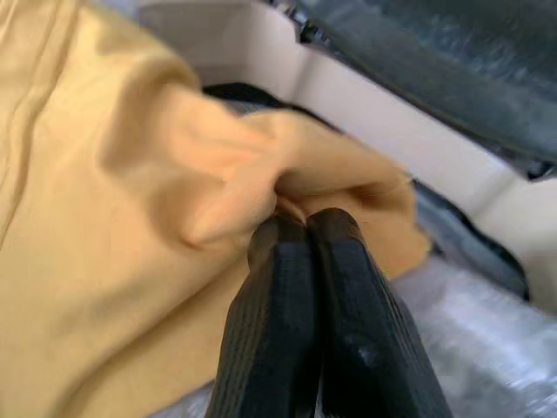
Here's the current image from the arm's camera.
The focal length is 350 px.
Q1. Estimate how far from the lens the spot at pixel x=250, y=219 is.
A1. About 8.9 centimeters

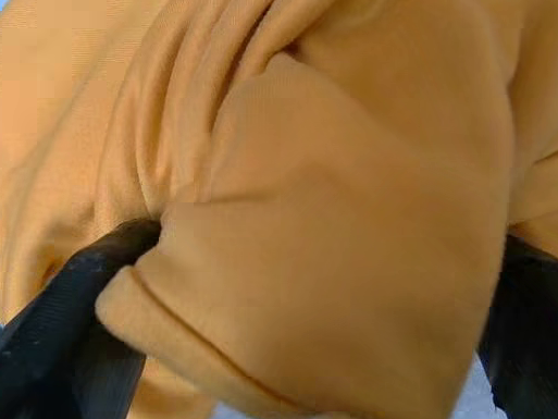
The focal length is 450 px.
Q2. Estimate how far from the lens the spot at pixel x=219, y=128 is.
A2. About 7.1 centimeters

